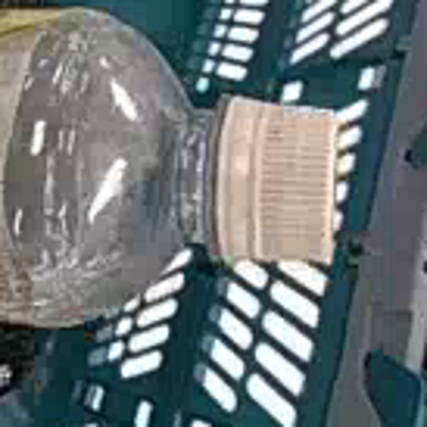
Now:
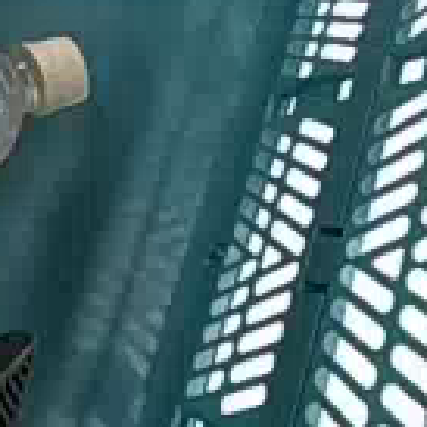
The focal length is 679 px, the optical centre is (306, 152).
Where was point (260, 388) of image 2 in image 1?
[156, 354]
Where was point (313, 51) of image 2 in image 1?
[210, 68]
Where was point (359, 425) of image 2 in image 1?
[237, 377]
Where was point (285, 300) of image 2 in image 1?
[179, 281]
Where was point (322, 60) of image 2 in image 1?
[217, 77]
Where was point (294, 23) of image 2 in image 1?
[194, 41]
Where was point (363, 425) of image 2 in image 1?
[240, 377]
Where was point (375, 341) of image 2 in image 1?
[252, 310]
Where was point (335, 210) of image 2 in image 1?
hidden
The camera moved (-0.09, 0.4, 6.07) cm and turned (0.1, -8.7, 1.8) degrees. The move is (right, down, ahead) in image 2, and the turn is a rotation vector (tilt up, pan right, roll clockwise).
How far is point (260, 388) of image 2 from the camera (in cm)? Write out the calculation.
Match in image 1: (156, 354)
Lens distortion: small
With the camera's turn undone = (156, 354) rotated by (-0.1, 8.7, -1.8) degrees = (268, 354)
Shift in y = 354 − 388 = -34 px
Pixels from centre = 354 − 152 = 202 px
Depth = (focal length × move down − pixels from centre × move ahead) ÷ shift = (679 × 0.4 − 202 × 6.07) ÷ (-34) = (271.6 − 1226.14) ÷ (-34) = -954.54 ÷ (-34) = 28.1 cm
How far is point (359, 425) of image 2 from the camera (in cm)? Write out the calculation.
Match in image 1: (237, 377)
Lens distortion: small
With the camera's turn undone = (237, 377) rotated by (-0.1, 8.7, -1.8) degrees = (347, 378)
Shift in y = 378 − 425 = -47 px
Pixels from centre = 378 − 152 = 226 px
Depth = (focal length × move down − pixels from centre × move ahead) ÷ shift = (679 × 0.4 − 226 × 6.07) ÷ (-47) = (271.6 − 1371.82) ÷ (-47) = -1100.22 ÷ (-47) = 23.4 cm
